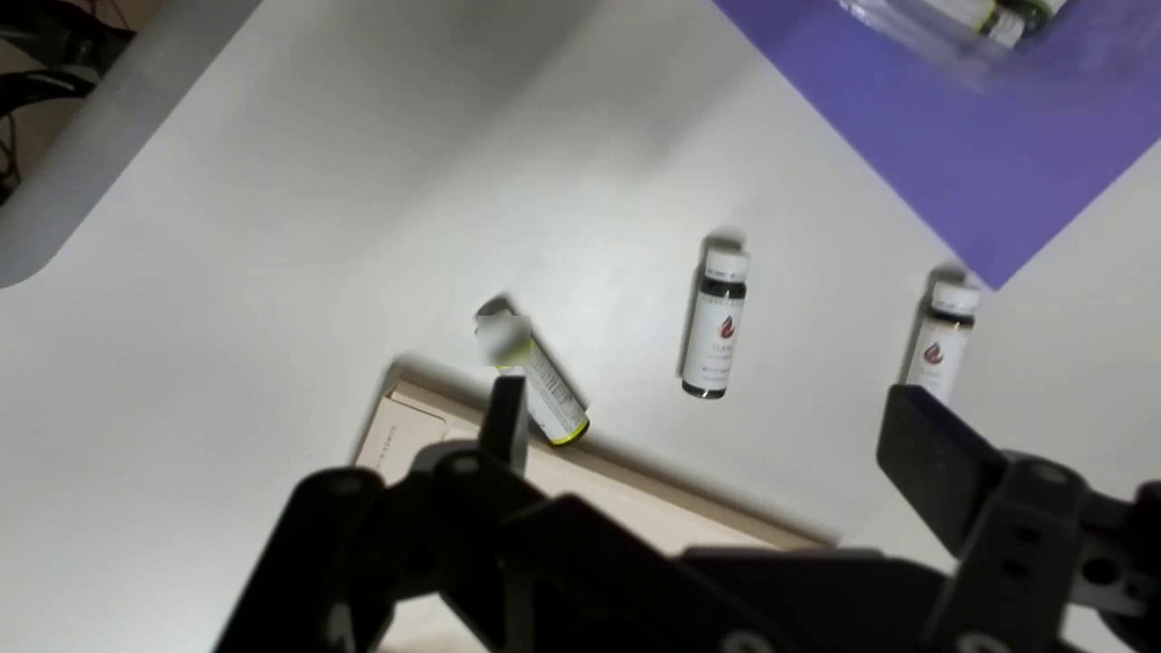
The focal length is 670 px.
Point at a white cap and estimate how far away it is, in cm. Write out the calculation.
Position in the image: (727, 261)
Endpoints: (706, 262), (749, 269)
Size in pixels = √((749 - 706)² + (269 - 262)²) = 44 px
Real size ≈ 2.2 cm
Depth = focal length · real size / size in pixels = 670 · 2.2 / 44 = 33.5 cm
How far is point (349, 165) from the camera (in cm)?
32.4
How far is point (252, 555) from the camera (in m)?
0.385
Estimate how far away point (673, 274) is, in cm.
35.3
